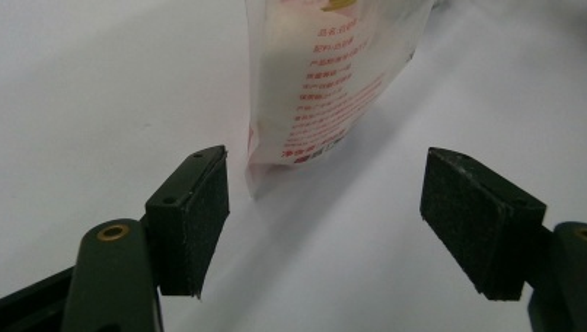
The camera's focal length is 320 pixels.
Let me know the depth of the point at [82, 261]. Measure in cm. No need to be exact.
6cm or so.
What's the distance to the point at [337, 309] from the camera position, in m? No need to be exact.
Around 0.16m.
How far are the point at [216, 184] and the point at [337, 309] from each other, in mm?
Estimated: 104mm.
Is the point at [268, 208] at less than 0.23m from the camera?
Yes
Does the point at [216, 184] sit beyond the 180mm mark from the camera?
No
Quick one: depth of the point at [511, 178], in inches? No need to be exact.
8in or so.
